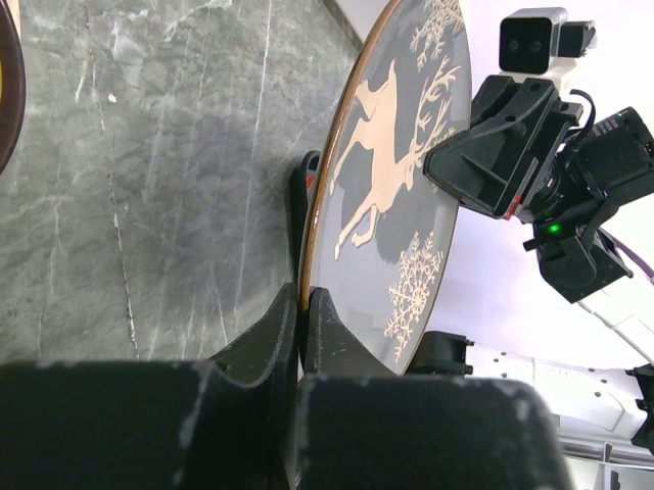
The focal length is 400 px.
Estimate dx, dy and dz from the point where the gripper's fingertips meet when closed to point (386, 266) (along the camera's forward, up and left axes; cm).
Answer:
(7.2, 0.7, -4.0)

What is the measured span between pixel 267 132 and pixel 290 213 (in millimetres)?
85

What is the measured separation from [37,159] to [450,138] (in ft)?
0.750

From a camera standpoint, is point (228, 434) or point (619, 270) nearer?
point (228, 434)

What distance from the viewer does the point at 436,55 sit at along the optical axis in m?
0.201

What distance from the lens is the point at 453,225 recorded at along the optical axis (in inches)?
11.67

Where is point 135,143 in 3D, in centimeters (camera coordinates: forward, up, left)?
(23.6, 6.2, 11.3)

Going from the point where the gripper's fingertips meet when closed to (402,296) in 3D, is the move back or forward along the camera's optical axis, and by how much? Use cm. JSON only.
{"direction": "forward", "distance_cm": 9.7}

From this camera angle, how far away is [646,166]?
31.2 cm

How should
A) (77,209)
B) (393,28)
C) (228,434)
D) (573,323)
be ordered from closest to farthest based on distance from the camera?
(228,434) → (393,28) → (77,209) → (573,323)

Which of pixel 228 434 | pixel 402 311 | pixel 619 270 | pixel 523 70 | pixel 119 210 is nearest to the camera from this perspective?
pixel 228 434

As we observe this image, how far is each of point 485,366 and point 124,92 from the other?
478 millimetres

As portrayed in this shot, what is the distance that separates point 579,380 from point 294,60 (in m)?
0.490

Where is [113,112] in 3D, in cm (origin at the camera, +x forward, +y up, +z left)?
(22.3, 7.6, 11.9)

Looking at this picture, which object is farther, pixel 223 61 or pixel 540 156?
pixel 223 61

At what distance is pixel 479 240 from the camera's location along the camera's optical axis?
2.500 ft

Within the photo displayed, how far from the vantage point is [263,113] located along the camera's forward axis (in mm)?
371

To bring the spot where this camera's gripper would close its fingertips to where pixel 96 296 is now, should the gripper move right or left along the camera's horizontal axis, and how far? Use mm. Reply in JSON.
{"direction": "left", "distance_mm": 116}

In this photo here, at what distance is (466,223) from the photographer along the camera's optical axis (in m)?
0.763

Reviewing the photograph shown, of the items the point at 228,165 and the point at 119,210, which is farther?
the point at 228,165

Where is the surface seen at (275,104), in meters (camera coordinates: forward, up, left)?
(0.392, 0.141, 0.049)

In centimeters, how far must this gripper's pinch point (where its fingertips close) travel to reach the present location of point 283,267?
25.0

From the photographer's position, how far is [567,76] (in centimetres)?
29.8

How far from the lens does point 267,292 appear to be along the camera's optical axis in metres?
0.367

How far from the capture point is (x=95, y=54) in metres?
0.213

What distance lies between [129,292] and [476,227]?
0.667 metres

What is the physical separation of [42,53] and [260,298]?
23.0 cm
